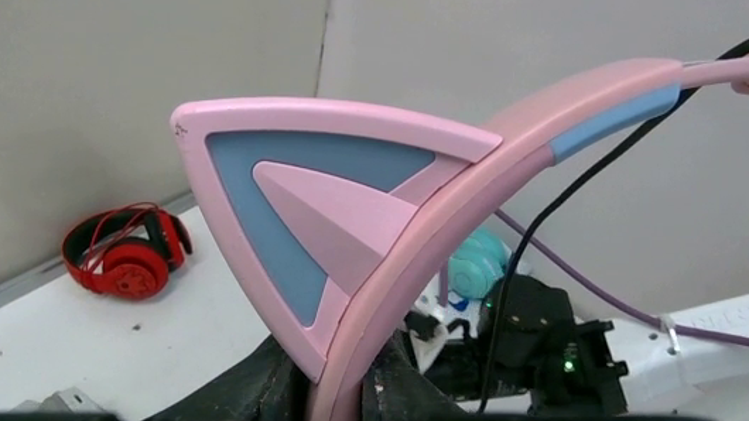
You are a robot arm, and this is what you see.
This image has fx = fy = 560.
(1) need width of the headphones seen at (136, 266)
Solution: It's about 16.7 cm across.
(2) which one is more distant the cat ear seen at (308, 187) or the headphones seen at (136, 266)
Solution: The headphones is farther.
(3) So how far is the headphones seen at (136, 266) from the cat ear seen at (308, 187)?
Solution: The distance is about 70.5 cm.
